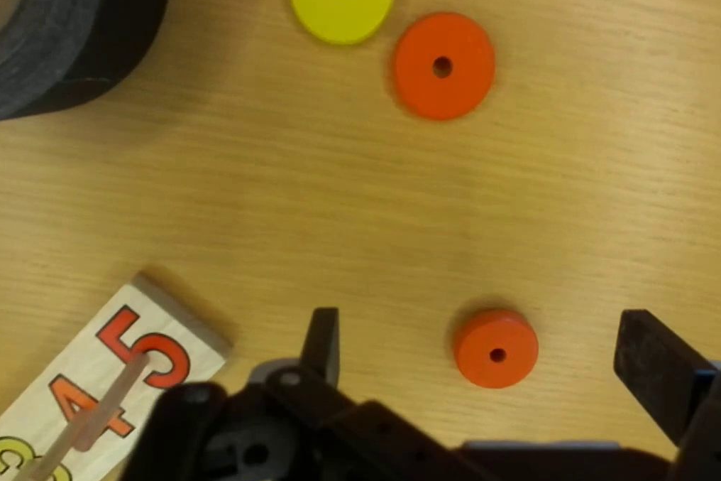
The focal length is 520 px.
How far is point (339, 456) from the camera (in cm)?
9.0
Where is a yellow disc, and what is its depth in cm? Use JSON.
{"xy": [343, 18], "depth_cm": 18.0}
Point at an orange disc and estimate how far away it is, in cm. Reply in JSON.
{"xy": [444, 62], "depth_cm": 18.9}
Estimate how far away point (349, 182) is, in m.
0.212
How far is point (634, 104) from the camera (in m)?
0.203
